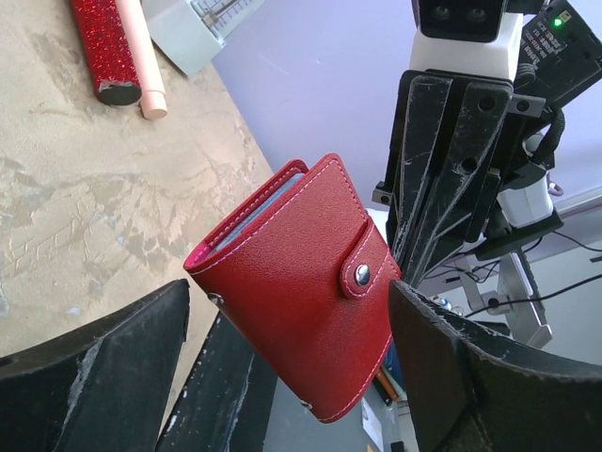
Would a gripper entering from the right border of the photo reach the pale pink tube sooner than one entering from the left border?
No.

Suppose a depth sensor read the wallet as exactly as far away as the pale pink tube, and the reading for the pale pink tube was accurate. Was the reading for the wallet too low or too high?
Too high.

To crop this photo so the wallet stays in but the pale pink tube is cut off, which side should I trim from, left or right?
Left.

If a horizontal line swept down the image from its top edge, which would it touch first, the wallet or the pale pink tube?
The pale pink tube.

If detections are sorted by top-left-origin y in descending order, which comes first, the red glittery microphone or the wallet?
The wallet.

Were the photo printed and hung upside down on a wall, which of the pale pink tube or the red glittery microphone would be seen nearer the floor?
The red glittery microphone.

